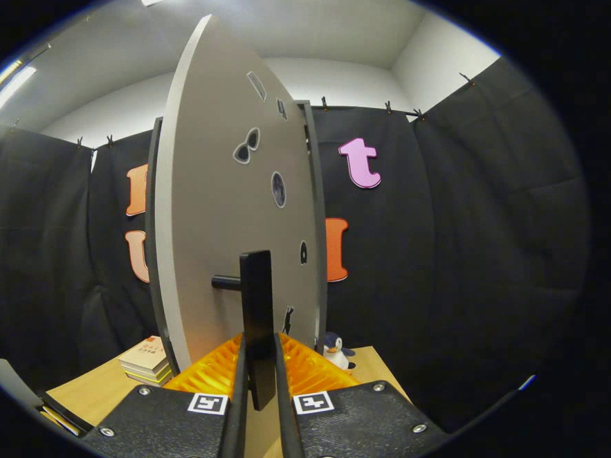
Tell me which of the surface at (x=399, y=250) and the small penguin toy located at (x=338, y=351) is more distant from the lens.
surface at (x=399, y=250)
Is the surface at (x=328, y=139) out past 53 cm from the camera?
Yes.
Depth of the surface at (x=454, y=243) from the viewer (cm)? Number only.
85.9
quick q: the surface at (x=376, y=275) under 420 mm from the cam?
No.
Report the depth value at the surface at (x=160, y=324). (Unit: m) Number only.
0.376
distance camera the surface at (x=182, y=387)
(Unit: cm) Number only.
6.1
